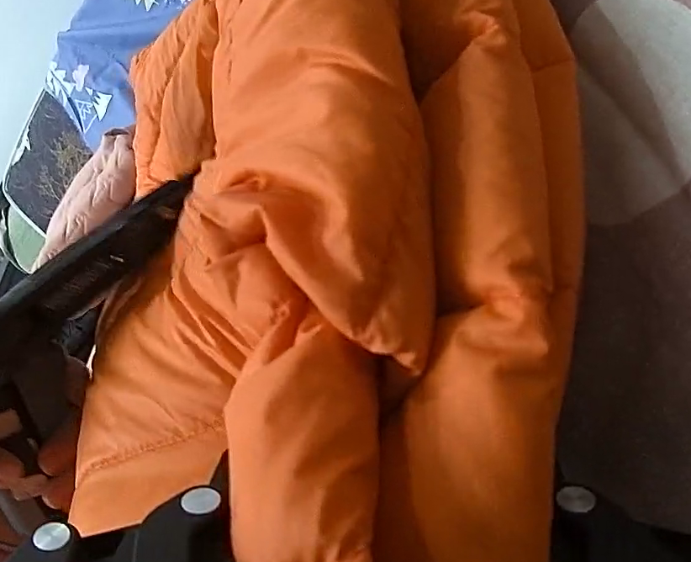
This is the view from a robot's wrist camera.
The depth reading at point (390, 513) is 7.4 cm.
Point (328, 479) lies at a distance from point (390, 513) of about 1.2 cm.
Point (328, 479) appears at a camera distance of 7.1 cm.
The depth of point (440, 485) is 7.2 cm.
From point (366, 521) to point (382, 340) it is 2.8 cm.
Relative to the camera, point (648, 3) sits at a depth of 11.9 cm.
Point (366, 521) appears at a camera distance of 7.0 cm.
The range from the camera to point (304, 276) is 8.2 cm.
